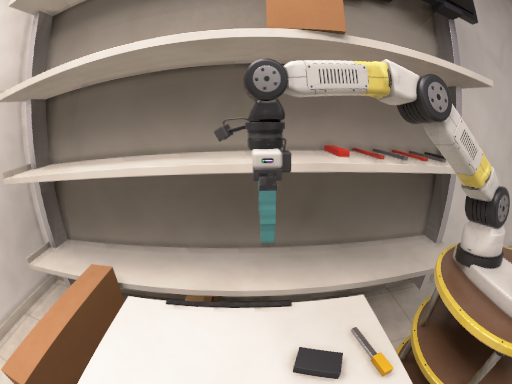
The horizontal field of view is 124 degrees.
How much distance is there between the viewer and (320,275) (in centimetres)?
105.4

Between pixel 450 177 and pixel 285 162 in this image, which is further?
pixel 450 177

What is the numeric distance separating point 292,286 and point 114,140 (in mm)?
1196

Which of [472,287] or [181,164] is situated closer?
[472,287]

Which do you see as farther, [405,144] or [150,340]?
[405,144]

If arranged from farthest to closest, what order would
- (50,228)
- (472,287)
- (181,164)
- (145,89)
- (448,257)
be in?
(50,228) > (145,89) > (181,164) > (448,257) > (472,287)

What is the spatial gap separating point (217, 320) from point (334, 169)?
2.094 feet

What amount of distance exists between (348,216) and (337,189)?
18.4cm

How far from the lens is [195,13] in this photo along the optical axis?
3.149 ft

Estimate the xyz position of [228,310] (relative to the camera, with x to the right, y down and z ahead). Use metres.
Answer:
(-0.083, 0.360, 0.655)

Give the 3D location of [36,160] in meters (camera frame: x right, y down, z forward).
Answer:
(-1.373, -0.197, 1.023)

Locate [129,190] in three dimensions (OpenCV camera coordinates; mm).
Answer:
(-723, -9, 1224)

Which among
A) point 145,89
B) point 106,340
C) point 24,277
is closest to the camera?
point 106,340

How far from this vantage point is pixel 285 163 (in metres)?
0.412

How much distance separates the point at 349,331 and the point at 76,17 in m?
2.070

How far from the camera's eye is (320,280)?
1.016 m

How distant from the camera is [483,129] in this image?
1340 mm

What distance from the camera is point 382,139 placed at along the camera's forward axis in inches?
45.86

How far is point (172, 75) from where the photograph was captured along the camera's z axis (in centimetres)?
105.6

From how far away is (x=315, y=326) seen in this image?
579 mm

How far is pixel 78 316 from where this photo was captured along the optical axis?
0.603 m

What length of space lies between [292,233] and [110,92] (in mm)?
1305

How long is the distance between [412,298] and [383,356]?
4.963ft
